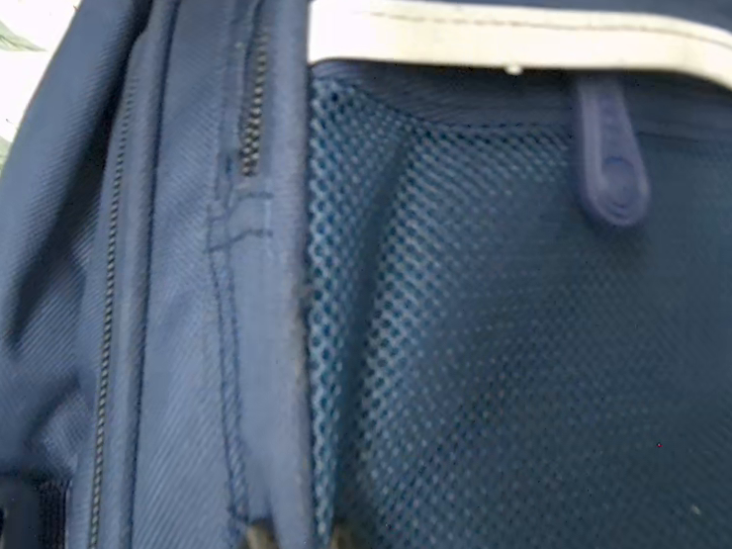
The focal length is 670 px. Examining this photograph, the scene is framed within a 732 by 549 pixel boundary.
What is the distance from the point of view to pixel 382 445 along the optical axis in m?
0.098

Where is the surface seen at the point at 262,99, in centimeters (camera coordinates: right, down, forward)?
(-1.6, -2.5, 9.9)

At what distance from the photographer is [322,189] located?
96mm

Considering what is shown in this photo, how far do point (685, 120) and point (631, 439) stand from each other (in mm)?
64

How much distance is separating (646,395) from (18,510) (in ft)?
0.411

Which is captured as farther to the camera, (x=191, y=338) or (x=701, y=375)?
(x=701, y=375)

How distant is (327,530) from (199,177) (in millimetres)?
55

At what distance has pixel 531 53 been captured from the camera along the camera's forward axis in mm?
115

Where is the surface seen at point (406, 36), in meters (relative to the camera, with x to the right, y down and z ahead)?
(0.006, -0.036, 0.103)

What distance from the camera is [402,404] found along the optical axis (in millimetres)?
101

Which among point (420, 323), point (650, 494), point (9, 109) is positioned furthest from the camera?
point (9, 109)

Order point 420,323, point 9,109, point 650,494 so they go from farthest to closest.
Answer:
1. point 9,109
2. point 650,494
3. point 420,323

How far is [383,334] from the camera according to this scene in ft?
0.327

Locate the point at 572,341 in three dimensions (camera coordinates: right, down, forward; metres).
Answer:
(0.034, 0.010, 0.120)

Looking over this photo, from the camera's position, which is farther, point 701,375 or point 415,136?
point 701,375

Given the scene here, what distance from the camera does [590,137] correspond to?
0.123 m

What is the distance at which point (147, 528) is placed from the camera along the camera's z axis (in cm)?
11.1

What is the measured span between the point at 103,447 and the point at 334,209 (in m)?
0.060

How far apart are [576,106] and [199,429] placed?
0.277 feet

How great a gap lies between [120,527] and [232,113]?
6.7 cm

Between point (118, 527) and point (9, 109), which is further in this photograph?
point (9, 109)

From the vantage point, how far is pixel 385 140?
102mm

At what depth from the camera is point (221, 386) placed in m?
0.100
